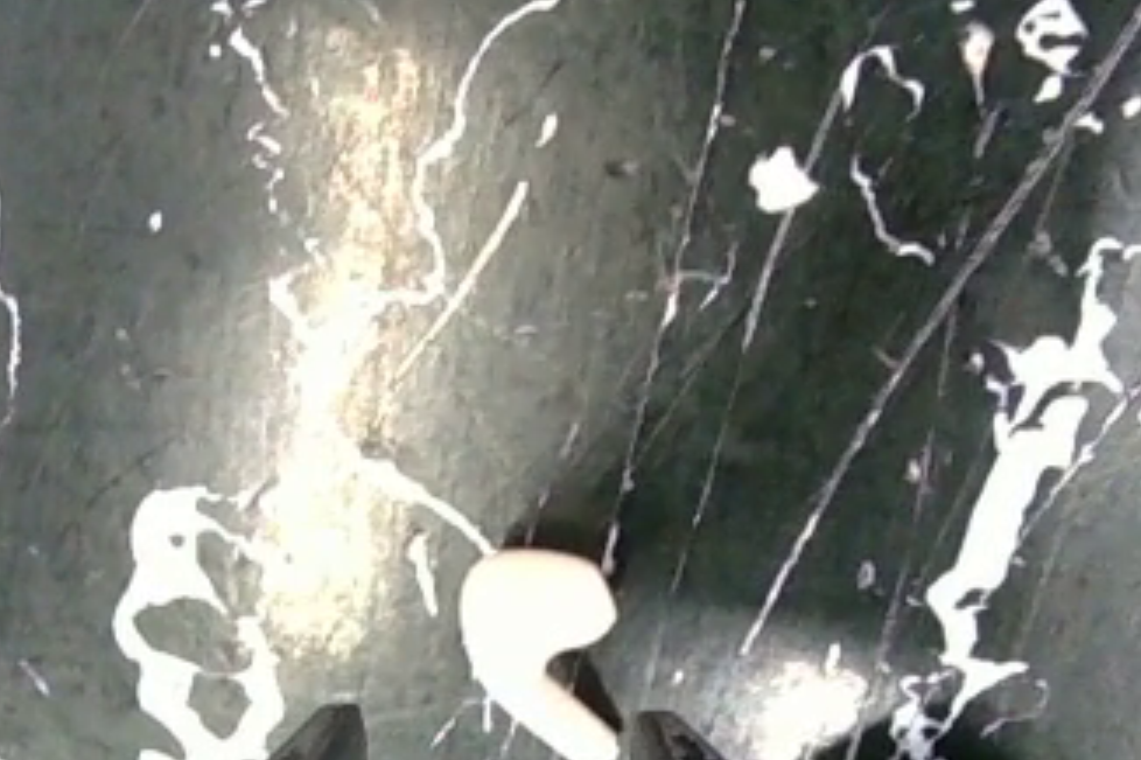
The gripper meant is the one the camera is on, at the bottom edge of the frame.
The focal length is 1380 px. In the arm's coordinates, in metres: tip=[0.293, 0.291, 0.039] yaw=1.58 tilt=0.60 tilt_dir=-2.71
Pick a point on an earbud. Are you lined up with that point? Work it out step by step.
Earbud: pixel (533, 604)
Going straight down, the gripper lands at: (538, 666)
Offset right in the image ≈ 0.000 m
Offset up in the image ≈ 0.008 m
Image right, in the arm's axes = (cos(yaw), sin(yaw)) = (cos(1.58), sin(1.58)) = (-0.009, 1.000)
Image up, in the arm's axes = (-sin(yaw), cos(yaw)) = (-1.000, -0.009)
Move = offset right * image right + offset up * image up = 0.000 * (-0.009, 1.000) + 0.008 * (-1.000, -0.009) = (-0.008, 0.000) m
Target = tip + move = (0.293, 0.291) + (-0.008, 0.000) = (0.285, 0.291) m
Distance to move = sqrt((-0.008)^2 + 0.000^2) = 0.008 m
Lined up (within 0.02 m)? 0.008 < 0.02, so yes
